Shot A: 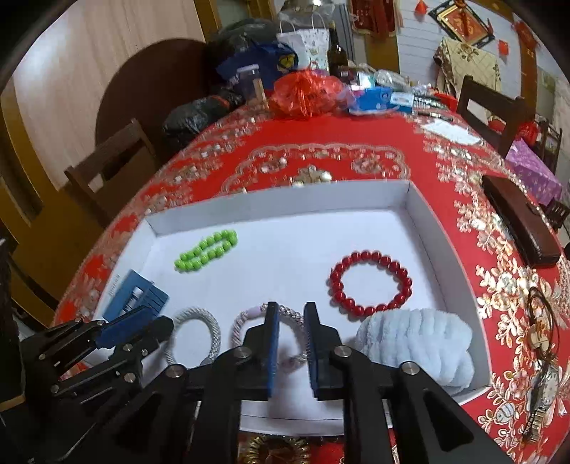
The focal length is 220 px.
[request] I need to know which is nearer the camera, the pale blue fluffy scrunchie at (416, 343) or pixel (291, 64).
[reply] The pale blue fluffy scrunchie at (416, 343) is closer.
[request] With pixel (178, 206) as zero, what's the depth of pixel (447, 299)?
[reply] My estimate is -0.179 m.
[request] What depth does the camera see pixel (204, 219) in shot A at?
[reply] Depth: 0.253 m.
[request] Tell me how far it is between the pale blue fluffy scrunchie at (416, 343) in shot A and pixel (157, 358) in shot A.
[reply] The distance is about 0.199 m.
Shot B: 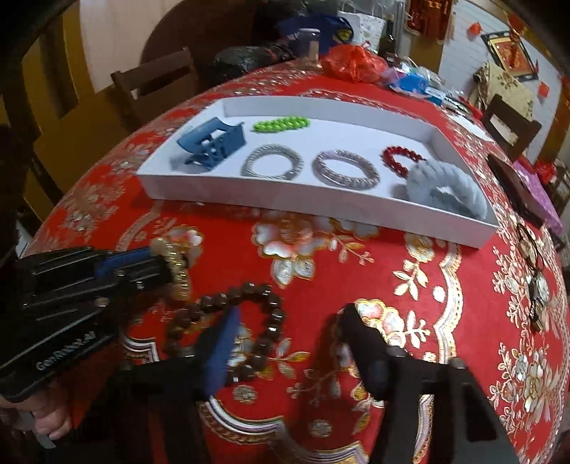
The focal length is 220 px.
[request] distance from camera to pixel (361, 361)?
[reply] 0.079 m or so.
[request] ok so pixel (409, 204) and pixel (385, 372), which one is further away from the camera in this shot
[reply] Farther: pixel (409, 204)
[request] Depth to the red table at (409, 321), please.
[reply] Depth: 0.120 m.
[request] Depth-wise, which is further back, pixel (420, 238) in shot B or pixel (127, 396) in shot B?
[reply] Pixel (420, 238) in shot B sits farther back.
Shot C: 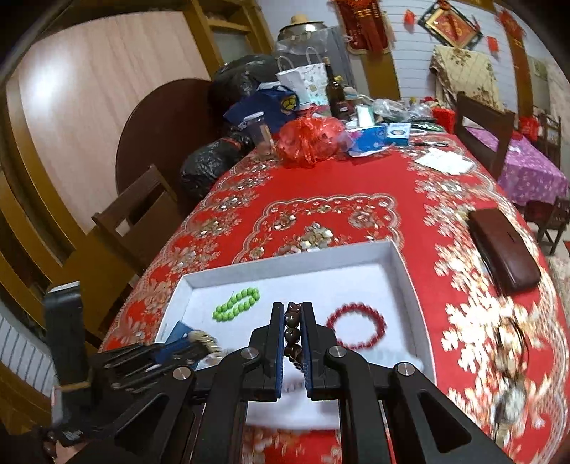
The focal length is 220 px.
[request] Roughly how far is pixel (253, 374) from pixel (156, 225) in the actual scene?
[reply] Somewhere around 0.948 m.
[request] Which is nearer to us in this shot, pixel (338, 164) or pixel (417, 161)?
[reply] Pixel (417, 161) is nearer the lens.
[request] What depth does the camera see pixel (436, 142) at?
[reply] The camera is 0.513 m from pixel (436, 142).
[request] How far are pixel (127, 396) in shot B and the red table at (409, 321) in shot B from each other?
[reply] Roughly 0.152 m in a straight line.
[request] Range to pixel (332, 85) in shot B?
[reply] Maybe 0.437 m.
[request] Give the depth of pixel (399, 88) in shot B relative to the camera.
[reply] 0.452 m, roughly.
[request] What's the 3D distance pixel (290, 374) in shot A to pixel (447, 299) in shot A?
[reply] Around 0.135 m.
